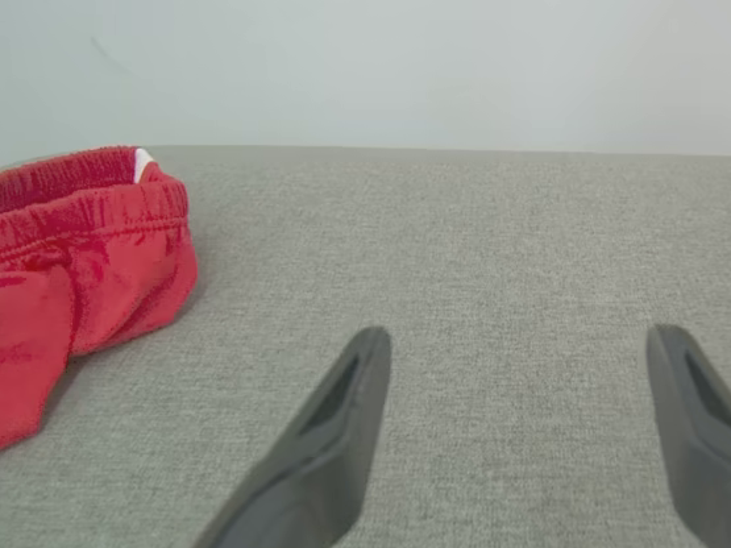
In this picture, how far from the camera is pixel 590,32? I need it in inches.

The camera is 20.1 inches from pixel 590,32.

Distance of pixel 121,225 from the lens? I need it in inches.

I'd say 10.3 inches.

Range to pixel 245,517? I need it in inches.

Roughly 2.9 inches from the viewpoint.

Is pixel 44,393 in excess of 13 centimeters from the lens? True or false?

True

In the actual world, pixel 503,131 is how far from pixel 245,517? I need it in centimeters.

I'd say 53.1 centimeters.

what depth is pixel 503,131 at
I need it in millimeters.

563 millimeters from the camera.

